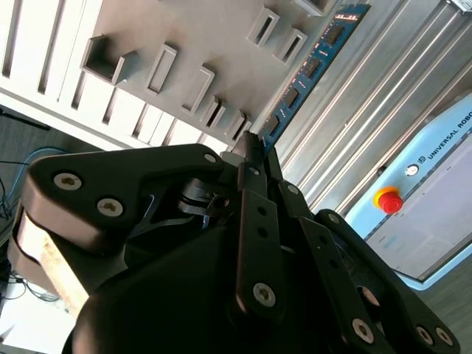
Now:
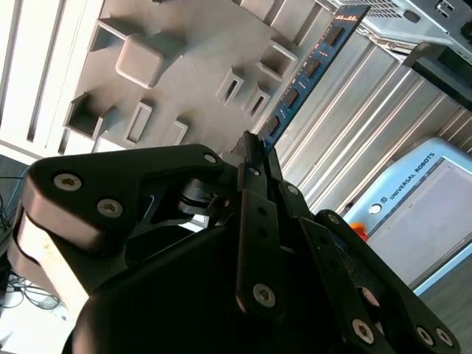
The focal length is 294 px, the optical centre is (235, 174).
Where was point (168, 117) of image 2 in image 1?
[193, 63]
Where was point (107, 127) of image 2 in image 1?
[126, 76]
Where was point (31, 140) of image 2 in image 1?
[42, 92]
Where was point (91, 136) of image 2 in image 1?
[110, 80]
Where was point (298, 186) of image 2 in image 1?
[328, 147]
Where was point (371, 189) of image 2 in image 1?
[407, 149]
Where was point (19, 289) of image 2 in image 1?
[21, 280]
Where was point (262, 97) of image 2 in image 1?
[298, 38]
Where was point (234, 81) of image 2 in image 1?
[269, 18]
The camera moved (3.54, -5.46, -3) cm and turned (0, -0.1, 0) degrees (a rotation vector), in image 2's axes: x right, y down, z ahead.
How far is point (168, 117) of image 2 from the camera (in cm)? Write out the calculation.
In image 1: (193, 63)
Lens distortion: small
Without the rotation = (193, 63) rotated by (0, 0.1, 0) degrees = (194, 63)
Shift in y = 63 - 117 = -54 px
Pixels from centre = 63 - 174 = -111 px
Depth = (focal length * move down - pixels from centre * move ahead) / shift = (294 * (-5.46) - (-111) * (-3)) / (-54) = (-1605.24 - 333) / (-54) = -1938.24 / (-54) = 35.9 cm
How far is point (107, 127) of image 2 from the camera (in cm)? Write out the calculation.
In image 1: (126, 76)
Lens distortion: small
Without the rotation = (126, 76) rotated by (0, 0.1, 0) degrees = (127, 76)
Shift in y = 76 - 127 = -51 px
Pixels from centre = 76 - 174 = -98 px
Depth = (focal length * move down - pixels from centre * move ahead) / shift = (294 * (-5.46) - (-98) * (-3)) / (-51) = (-1605.24 - 294) / (-51) = -1899.24 / (-51) = 37.2 cm
